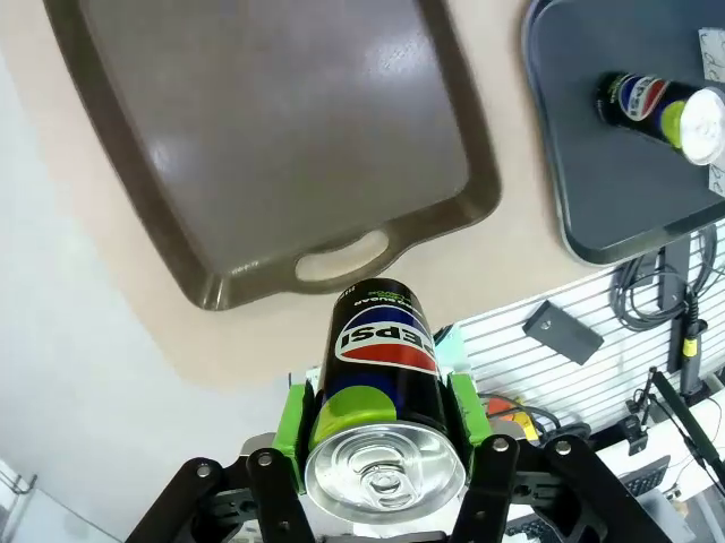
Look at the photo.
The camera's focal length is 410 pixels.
- more distant: pixel column 518, row 31 or pixel column 574, row 243: pixel column 574, row 243
- more distant: pixel column 155, row 130 or pixel column 515, row 227: pixel column 515, row 227
- more distant: pixel column 514, row 496 or pixel column 144, row 413: pixel column 144, row 413
- range to pixel column 235, row 416: 1634 mm
- direct distance pixel column 574, row 243–pixel column 514, row 496: 314 mm
